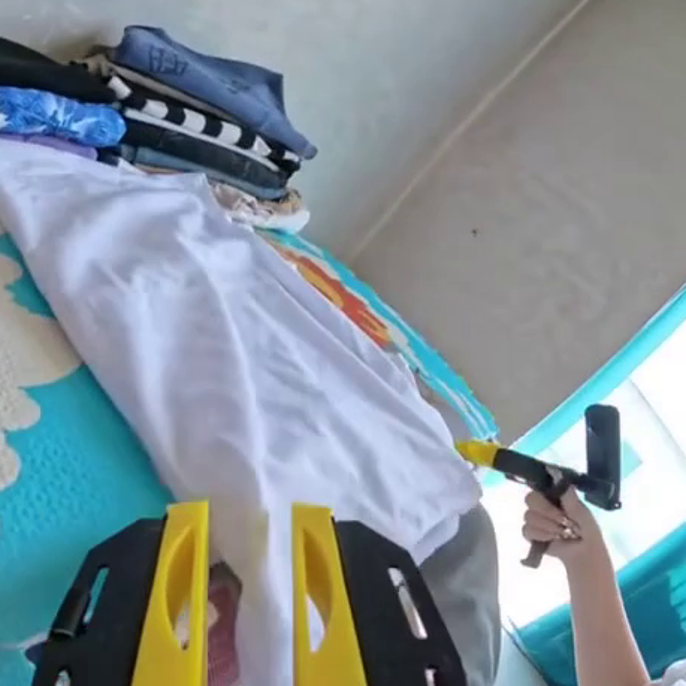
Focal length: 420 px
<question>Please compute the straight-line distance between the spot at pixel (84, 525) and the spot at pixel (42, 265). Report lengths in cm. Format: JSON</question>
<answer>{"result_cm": 22.3}</answer>
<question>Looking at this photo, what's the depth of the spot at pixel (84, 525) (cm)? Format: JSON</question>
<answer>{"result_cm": 15.1}</answer>
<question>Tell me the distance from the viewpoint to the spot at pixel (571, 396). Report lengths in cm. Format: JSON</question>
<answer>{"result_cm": 166.2}</answer>
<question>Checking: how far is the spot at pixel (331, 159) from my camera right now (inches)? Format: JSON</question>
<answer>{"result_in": 64.2}</answer>
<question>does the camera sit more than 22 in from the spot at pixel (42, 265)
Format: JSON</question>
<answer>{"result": false}</answer>
